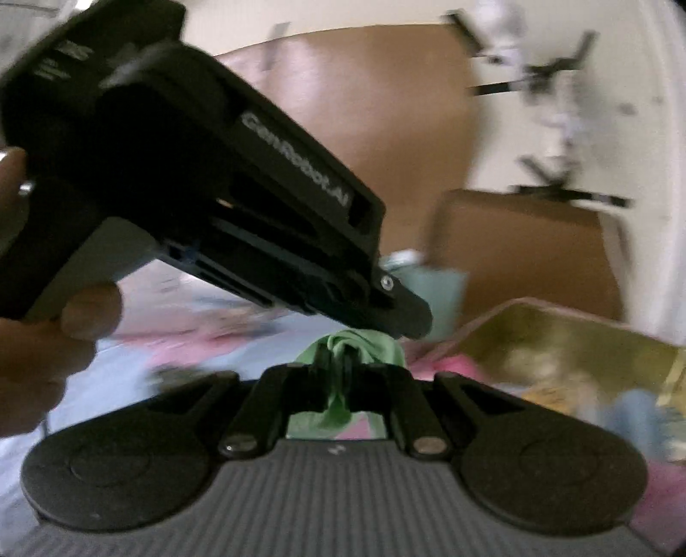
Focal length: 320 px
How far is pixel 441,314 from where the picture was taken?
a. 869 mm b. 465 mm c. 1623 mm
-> b
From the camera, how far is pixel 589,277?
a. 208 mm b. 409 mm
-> b
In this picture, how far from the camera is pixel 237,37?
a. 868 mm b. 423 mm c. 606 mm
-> c
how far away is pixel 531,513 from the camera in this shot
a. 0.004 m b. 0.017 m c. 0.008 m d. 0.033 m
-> d
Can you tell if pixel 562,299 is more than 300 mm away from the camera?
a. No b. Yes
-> b
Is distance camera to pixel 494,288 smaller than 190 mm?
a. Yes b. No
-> b
